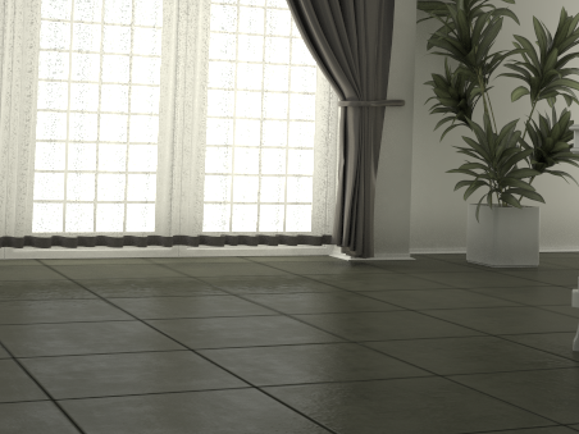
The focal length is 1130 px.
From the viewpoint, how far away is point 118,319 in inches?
174

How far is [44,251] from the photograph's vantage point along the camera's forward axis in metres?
6.34

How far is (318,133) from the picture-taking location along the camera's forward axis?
660 centimetres

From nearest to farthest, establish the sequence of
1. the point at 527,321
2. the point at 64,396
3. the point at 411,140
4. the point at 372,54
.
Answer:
the point at 64,396
the point at 527,321
the point at 372,54
the point at 411,140

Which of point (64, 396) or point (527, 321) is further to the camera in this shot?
point (527, 321)

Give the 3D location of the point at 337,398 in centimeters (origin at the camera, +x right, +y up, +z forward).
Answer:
(13, -50, 322)

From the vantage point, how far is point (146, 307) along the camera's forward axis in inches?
186

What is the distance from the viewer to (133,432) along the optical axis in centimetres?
280

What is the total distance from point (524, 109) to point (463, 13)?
141 cm

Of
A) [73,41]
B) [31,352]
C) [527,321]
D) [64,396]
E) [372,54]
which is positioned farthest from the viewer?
[372,54]

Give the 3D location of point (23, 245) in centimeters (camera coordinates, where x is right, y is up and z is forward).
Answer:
(-139, -14, 597)

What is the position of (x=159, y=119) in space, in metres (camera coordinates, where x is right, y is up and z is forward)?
(-0.72, 0.54, 6.28)

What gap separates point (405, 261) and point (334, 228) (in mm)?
572

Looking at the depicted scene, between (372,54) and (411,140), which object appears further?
(411,140)

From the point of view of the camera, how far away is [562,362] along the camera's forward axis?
3849 millimetres

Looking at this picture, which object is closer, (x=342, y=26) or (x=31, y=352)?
(x=31, y=352)

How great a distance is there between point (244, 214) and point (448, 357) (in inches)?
110

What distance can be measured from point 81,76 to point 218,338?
7.87 ft

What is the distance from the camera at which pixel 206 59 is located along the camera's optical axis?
6.27m

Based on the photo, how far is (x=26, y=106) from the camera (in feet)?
19.3

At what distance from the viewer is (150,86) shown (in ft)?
20.2

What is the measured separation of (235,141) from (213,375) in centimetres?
312

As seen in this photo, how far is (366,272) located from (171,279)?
1174 millimetres
